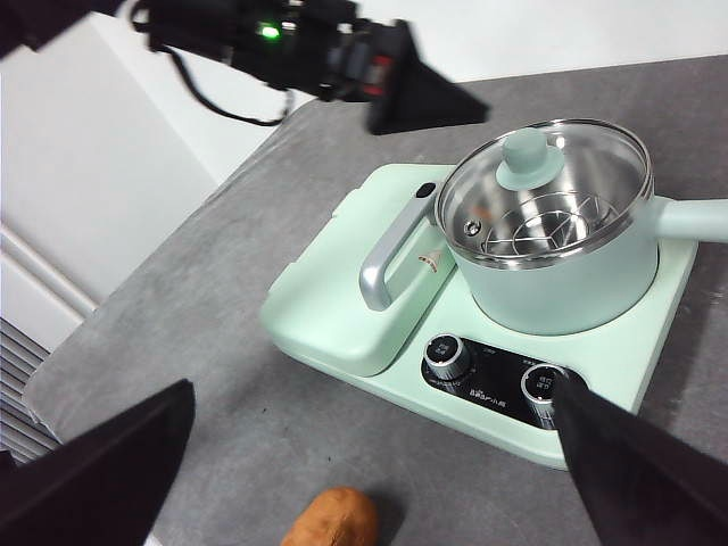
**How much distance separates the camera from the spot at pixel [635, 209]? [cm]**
33.8

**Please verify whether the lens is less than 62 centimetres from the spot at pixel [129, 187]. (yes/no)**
No.

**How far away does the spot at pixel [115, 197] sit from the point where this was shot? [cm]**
146.9

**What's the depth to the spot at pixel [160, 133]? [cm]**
152.9

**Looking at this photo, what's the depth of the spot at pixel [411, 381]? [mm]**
428

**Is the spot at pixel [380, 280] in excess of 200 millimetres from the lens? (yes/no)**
Yes.

